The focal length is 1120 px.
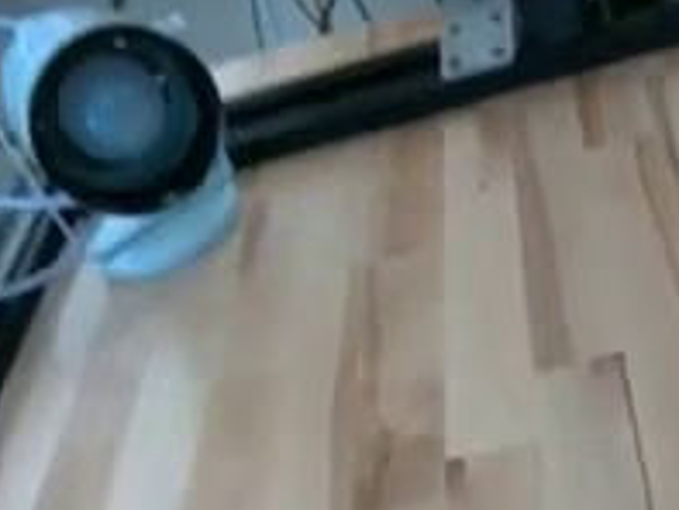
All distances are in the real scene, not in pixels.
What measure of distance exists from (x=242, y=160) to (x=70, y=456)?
0.872 feet

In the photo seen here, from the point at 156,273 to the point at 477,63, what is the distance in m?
0.246

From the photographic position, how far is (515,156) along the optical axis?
2.244 feet

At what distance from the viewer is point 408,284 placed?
619 millimetres

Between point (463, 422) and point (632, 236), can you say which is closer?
point (463, 422)

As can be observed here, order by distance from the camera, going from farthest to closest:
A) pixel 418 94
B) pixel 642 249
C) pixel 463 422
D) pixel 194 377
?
pixel 418 94 > pixel 194 377 > pixel 642 249 > pixel 463 422

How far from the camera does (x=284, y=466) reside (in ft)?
1.764

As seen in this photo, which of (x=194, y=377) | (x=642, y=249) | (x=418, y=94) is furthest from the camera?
(x=418, y=94)

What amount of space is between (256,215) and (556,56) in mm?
219

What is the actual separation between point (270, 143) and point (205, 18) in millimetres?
2915

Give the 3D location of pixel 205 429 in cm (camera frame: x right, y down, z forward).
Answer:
(-6.7, 9.0, 58.2)

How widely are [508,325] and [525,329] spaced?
1.1cm

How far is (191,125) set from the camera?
0.682m

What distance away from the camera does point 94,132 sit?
2.194 feet

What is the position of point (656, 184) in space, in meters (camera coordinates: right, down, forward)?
(0.175, -0.039, 0.608)

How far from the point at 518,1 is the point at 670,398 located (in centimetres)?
33.5

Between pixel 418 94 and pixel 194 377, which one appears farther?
pixel 418 94

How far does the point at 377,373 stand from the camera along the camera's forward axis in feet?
1.860

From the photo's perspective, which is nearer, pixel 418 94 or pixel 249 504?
pixel 249 504

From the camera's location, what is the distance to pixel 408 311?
0.598m

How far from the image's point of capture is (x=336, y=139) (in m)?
0.780

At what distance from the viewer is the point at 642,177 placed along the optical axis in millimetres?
618

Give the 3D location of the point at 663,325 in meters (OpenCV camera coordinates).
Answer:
(0.153, 0.033, 0.515)
